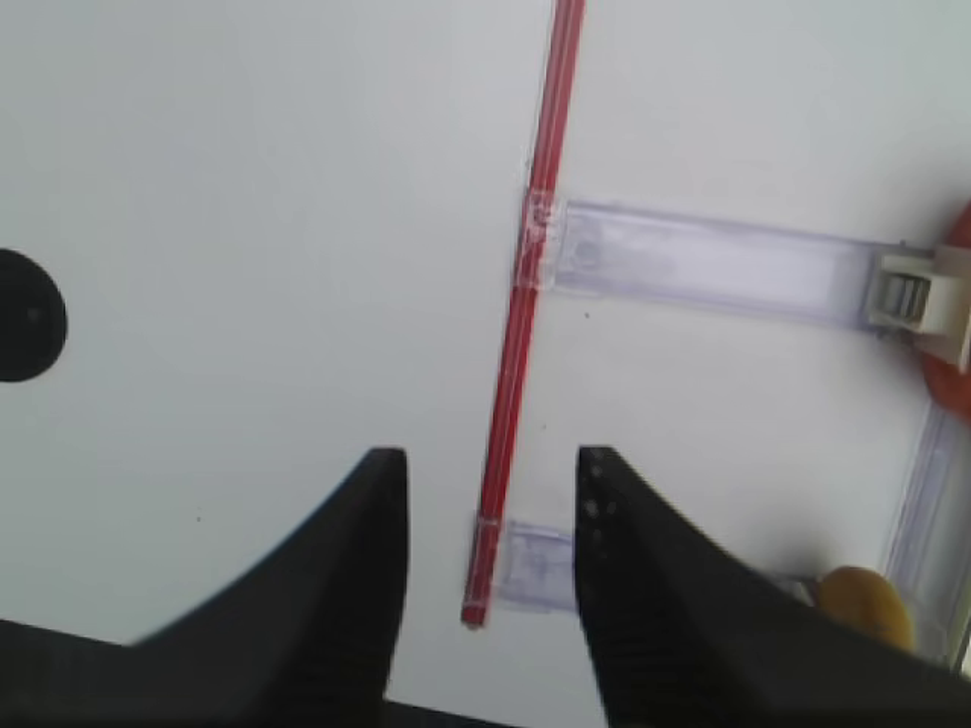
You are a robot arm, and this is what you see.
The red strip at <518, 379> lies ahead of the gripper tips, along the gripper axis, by 0.174 meters.
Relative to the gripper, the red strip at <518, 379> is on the right.
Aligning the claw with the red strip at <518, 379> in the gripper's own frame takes 0.013 meters to the right and 0.061 meters down.
